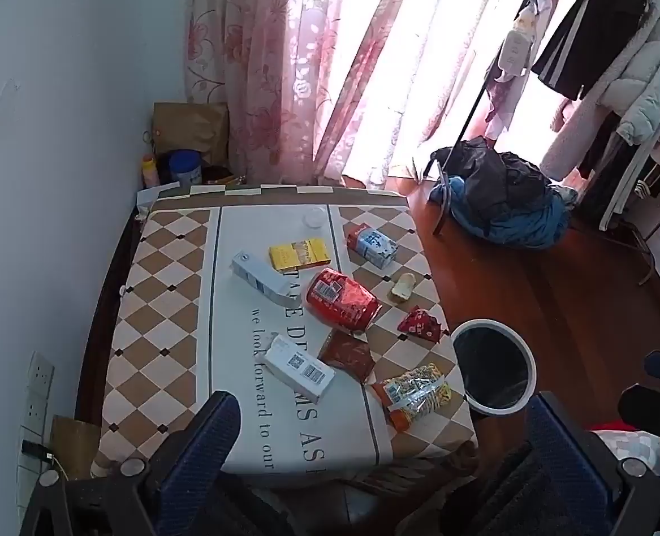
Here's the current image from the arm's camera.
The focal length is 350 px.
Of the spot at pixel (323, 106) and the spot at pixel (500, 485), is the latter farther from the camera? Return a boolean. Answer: False
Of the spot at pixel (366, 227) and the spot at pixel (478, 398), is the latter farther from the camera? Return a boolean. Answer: True
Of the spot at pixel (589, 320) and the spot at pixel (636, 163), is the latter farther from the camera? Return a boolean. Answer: False
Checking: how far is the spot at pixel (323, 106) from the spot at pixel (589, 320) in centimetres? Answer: 139.3
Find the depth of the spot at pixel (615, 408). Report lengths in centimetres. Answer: 92.0
